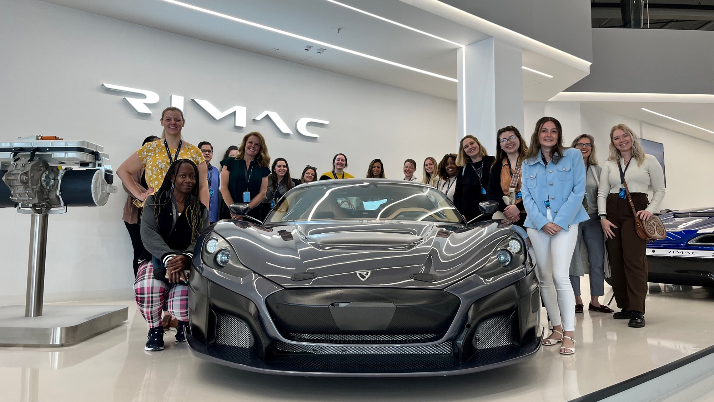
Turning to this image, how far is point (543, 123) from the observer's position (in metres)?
3.07

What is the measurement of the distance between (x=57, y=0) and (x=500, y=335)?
5.78 m

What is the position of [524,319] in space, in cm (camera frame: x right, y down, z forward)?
(76, 54, 214)

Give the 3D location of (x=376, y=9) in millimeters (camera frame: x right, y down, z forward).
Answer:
(226, -2227, 5500)

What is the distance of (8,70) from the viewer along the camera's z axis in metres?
4.97

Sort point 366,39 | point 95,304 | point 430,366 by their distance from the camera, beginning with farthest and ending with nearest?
point 366,39, point 95,304, point 430,366

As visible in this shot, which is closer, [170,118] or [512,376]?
[512,376]

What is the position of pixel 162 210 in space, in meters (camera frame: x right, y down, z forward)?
(-1.18, 0.06, 2.87)

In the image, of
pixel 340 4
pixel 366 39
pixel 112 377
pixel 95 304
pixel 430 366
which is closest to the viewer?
pixel 430 366

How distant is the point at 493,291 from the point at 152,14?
17.5 ft

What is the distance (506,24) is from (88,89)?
17.5 feet

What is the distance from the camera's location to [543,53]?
6996 mm

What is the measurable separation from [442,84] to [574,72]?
2167mm

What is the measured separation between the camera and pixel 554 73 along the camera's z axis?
7.81m

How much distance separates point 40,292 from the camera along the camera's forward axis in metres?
3.28

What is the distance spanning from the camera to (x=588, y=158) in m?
4.36

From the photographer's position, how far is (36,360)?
2.68m

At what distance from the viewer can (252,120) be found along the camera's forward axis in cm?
686

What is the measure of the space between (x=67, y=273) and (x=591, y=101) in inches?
381

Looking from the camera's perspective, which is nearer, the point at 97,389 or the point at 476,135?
the point at 97,389

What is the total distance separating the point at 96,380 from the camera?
2.31 meters

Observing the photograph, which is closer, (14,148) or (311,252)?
(311,252)

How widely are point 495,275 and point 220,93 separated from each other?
543cm
